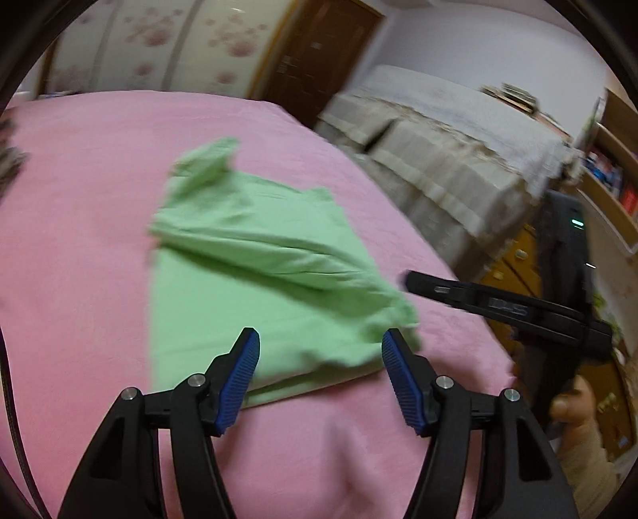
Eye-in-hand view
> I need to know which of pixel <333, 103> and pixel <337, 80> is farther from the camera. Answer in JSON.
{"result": "pixel <337, 80>"}
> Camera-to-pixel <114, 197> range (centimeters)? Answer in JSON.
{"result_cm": 21.8}
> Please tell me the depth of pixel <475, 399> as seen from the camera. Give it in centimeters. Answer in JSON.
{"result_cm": 6.8}
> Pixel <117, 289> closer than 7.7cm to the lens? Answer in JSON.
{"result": false}
